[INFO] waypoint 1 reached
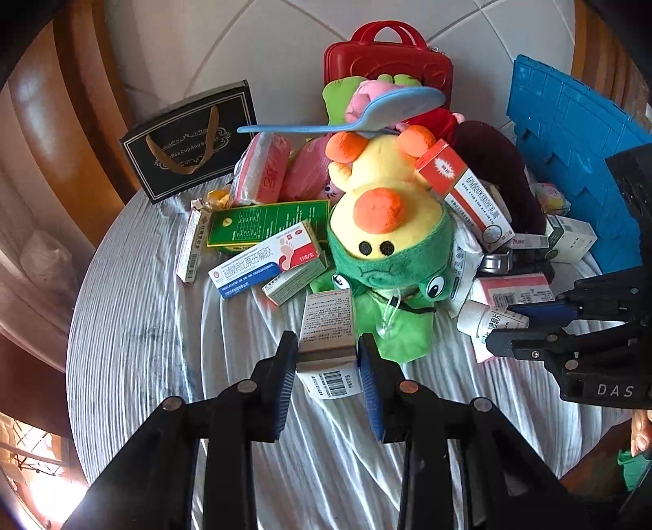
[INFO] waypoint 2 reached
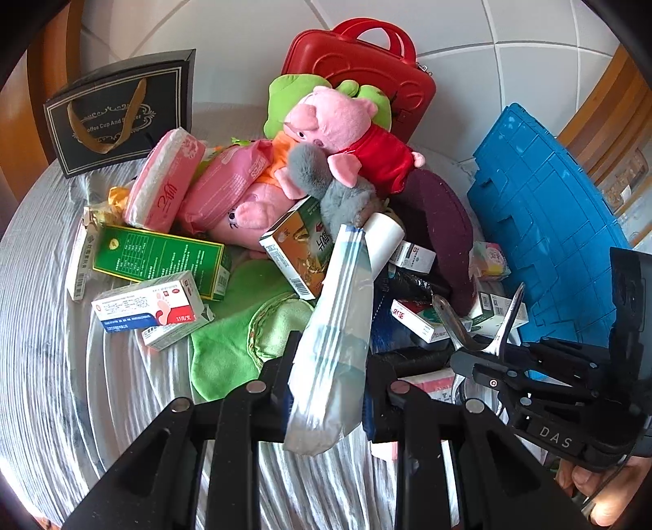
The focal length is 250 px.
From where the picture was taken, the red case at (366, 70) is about 32.4 centimeters away.
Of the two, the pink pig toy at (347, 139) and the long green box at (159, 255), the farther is the pink pig toy.
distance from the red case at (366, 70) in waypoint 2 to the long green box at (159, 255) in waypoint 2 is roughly 43.2 centimeters
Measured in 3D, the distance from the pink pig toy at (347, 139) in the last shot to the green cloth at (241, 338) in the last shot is 25.9 centimeters.
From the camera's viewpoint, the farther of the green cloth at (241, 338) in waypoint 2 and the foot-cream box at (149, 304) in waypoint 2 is the green cloth.
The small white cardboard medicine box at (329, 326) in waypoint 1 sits 13.2 centimeters from the camera.
